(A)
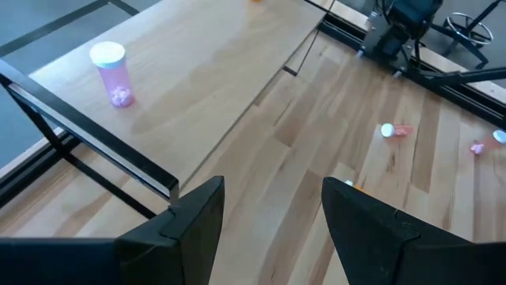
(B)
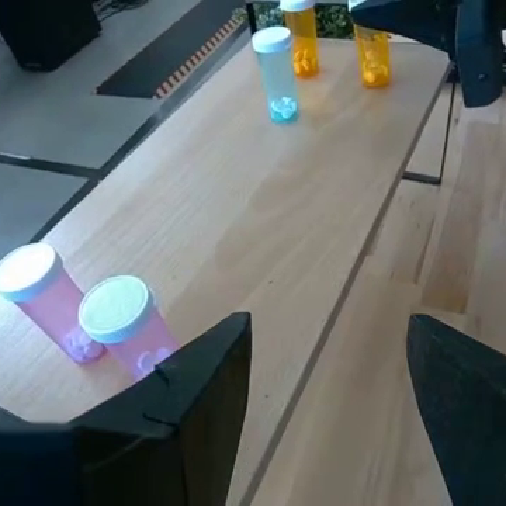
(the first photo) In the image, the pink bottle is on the left.
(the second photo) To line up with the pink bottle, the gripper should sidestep left.
